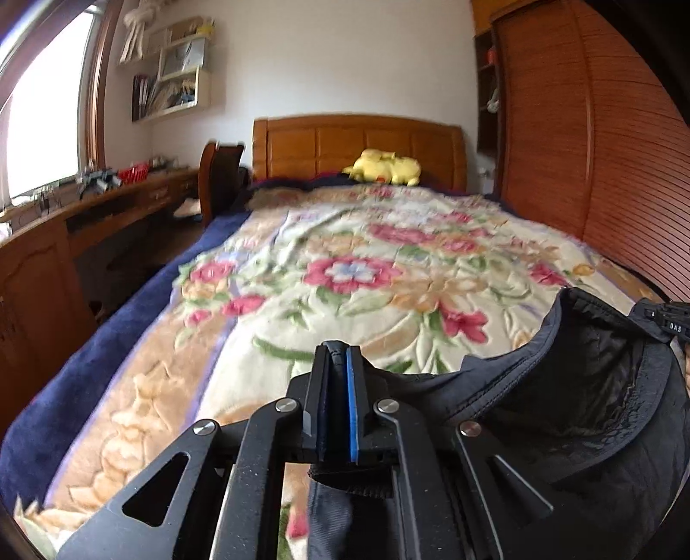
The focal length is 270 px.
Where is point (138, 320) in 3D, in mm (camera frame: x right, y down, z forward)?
(-367, 55, 384)

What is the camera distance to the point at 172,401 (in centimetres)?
25.5

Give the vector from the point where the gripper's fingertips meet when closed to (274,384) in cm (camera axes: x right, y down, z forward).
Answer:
(-7.7, 7.4, 16.3)

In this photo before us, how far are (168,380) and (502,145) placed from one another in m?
1.83

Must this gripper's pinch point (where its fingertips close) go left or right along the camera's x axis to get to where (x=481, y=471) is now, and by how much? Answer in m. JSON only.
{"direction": "right", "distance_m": 0.035}

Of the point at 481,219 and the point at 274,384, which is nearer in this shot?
the point at 274,384

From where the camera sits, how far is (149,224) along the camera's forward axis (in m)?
1.12

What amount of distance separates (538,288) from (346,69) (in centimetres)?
173.6

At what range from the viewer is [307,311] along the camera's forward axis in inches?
16.87

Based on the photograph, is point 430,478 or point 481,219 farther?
point 481,219

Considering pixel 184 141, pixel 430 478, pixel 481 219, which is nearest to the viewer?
pixel 430 478

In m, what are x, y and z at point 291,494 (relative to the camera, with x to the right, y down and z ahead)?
(-0.042, 0.174, 0.178)

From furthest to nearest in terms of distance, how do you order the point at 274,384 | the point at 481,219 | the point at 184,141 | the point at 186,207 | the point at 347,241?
the point at 184,141, the point at 186,207, the point at 481,219, the point at 347,241, the point at 274,384

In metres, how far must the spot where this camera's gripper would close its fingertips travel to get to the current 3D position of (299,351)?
0.23

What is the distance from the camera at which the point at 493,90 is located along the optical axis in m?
1.22

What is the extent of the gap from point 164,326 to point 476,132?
2.17m

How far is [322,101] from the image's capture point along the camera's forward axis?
4.721 ft

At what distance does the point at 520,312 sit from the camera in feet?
1.38

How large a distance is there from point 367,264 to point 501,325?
0.32 metres

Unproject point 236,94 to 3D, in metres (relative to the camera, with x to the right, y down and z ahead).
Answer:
(-0.700, -1.323, 1.343)

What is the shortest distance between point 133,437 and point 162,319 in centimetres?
24.3

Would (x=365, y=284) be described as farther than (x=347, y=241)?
No

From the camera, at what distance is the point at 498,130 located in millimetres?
1201

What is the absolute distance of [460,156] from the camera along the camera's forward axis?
1.58 meters

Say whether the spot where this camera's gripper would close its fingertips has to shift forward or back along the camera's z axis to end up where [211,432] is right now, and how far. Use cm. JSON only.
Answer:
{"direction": "back", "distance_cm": 6.8}

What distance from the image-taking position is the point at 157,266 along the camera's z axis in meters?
0.85

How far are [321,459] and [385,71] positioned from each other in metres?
2.02
